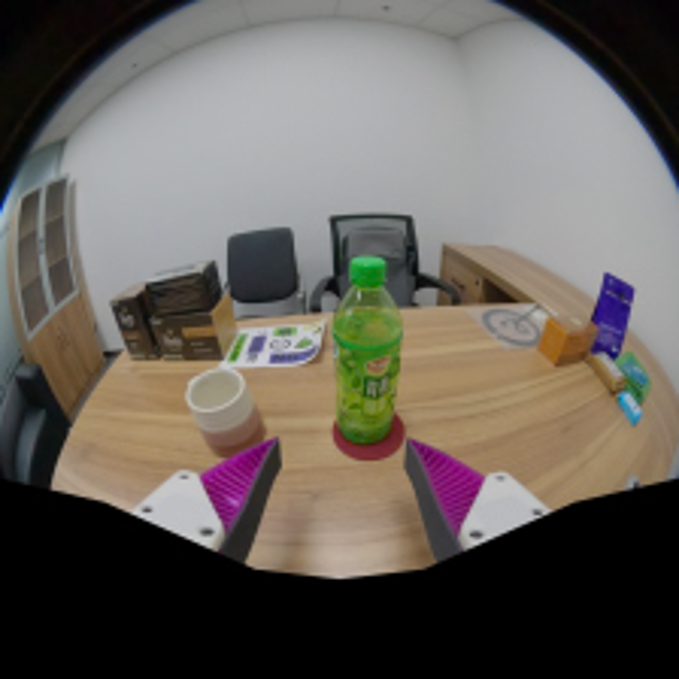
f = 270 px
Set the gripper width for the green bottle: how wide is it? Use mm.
55 mm
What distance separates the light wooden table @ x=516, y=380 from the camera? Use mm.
363 mm
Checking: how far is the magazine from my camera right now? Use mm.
492 mm
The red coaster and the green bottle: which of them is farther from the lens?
the red coaster
